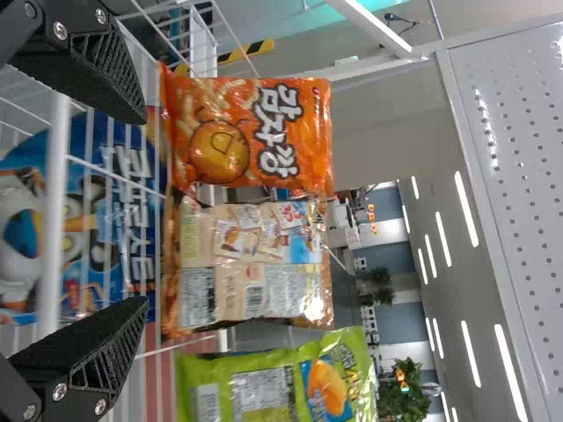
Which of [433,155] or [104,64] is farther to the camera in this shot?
[433,155]

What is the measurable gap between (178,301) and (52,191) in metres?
0.157

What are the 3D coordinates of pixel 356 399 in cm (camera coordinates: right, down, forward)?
(7.9, 21.1, 38.0)

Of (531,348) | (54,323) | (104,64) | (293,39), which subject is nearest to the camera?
(104,64)

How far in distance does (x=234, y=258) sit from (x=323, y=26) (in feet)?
6.069

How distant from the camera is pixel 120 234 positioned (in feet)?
1.319

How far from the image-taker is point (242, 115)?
1.382 feet

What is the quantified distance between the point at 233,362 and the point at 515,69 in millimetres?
484

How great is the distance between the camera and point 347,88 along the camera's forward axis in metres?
1.697

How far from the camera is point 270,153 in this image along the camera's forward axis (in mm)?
430

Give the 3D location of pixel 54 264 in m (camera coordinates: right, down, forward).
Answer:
(-0.161, 0.038, 0.238)

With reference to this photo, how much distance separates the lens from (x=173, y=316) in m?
0.343

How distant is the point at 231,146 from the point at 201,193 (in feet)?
0.367

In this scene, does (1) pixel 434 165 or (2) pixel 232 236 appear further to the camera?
(1) pixel 434 165

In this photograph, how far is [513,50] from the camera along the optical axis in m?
0.436

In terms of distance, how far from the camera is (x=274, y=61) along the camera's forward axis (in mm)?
1907

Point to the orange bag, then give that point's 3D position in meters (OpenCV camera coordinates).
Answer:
(252, 135), at (-0.041, -0.089, 0.423)

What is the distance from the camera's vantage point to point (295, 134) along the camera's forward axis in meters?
0.445
